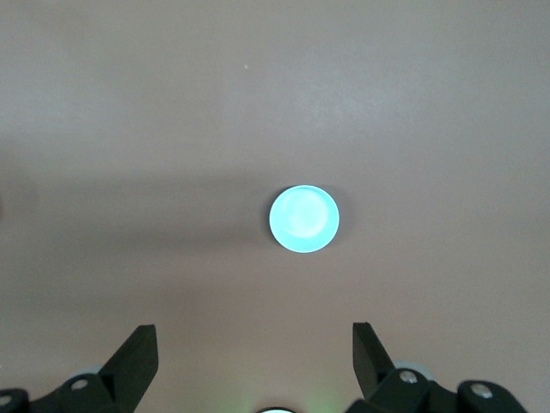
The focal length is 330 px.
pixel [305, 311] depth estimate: 65.9 centimetres
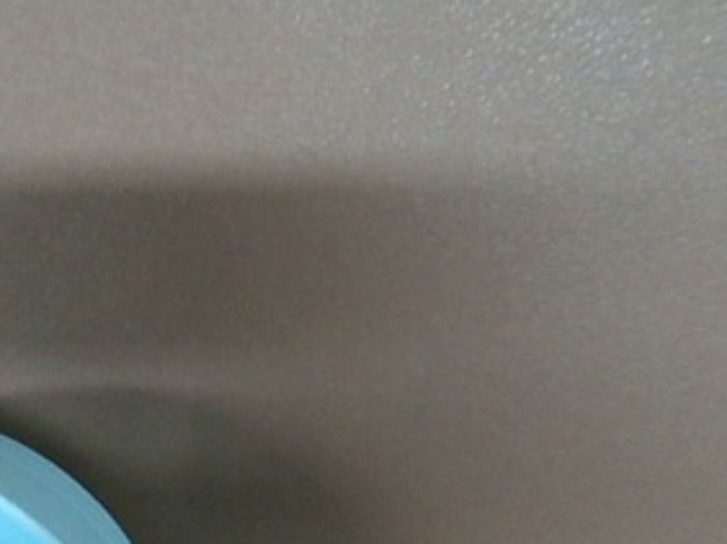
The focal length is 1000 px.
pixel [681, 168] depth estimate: 17.2 centimetres
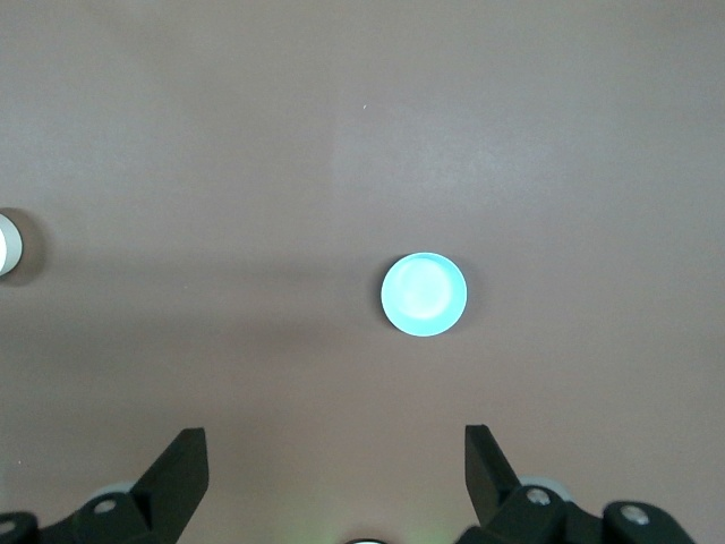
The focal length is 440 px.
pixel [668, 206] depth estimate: 63.2 centimetres
